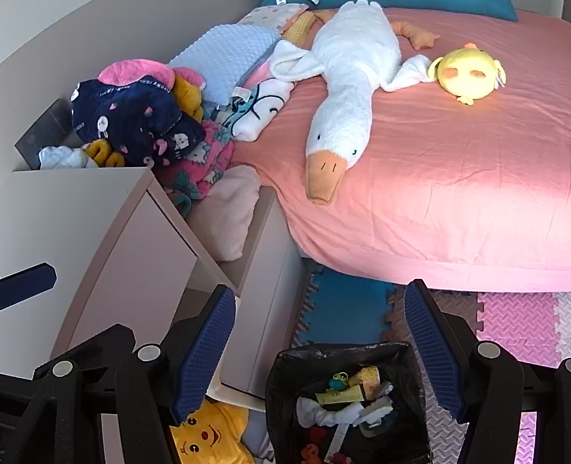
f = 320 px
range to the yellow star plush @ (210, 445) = 71 cm.
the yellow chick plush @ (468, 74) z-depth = 67 cm.
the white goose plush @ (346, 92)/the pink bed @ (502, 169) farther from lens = The white goose plush.
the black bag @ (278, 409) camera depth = 68 cm.
